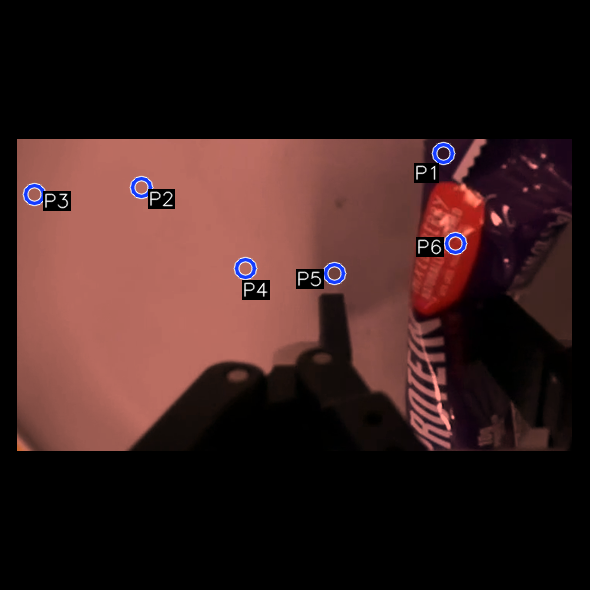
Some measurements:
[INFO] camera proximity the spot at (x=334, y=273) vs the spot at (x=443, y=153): spot at (x=443, y=153)
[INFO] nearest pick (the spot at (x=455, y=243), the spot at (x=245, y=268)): spot at (x=455, y=243)
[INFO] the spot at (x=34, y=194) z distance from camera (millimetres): 178
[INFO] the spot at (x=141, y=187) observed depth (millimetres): 176
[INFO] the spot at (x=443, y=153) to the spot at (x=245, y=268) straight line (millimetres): 79
